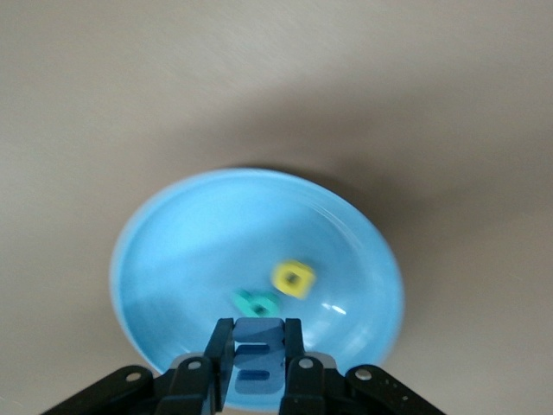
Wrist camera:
camera-to-pixel (365, 59) distance: 19 cm.
estimated depth of pixel (108, 90): 20 cm.
d(pixel (131, 74), pixel (309, 207)): 13 cm.
farther object (pixel (509, 365) | pixel (309, 207)): Pixel (509, 365).
pixel (131, 74) distance to camera: 20 cm.
depth to pixel (184, 185): 20 cm.
true distance pixel (365, 59) to pixel (509, 365): 26 cm.
